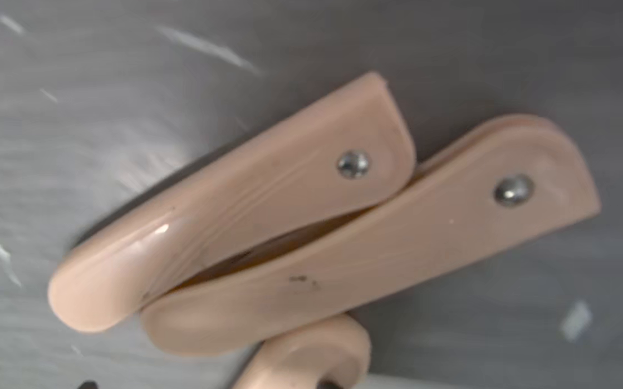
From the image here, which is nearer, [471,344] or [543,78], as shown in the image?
[543,78]

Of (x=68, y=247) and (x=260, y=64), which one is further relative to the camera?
(x=68, y=247)

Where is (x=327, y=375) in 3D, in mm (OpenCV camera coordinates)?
(3, 42, 97)

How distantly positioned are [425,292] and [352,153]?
0.040 metres

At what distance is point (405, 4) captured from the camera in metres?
0.069

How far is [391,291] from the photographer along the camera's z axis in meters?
0.088

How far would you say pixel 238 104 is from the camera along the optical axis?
7.6cm

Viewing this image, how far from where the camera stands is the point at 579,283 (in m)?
0.093

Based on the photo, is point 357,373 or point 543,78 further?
point 357,373

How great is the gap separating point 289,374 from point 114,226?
56 millimetres

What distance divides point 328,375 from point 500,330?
0.132 feet

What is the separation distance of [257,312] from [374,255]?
0.030m

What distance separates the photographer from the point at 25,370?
0.404ft

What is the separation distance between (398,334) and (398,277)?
0.87 inches

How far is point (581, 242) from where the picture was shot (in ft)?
0.292

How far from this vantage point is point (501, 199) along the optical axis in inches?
3.10

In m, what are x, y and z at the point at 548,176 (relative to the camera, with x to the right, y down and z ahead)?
(0.039, -0.003, 0.077)

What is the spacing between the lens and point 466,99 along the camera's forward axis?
7.6cm

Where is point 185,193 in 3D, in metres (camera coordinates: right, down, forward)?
(-0.027, 0.000, 0.076)

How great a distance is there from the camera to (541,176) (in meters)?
0.077
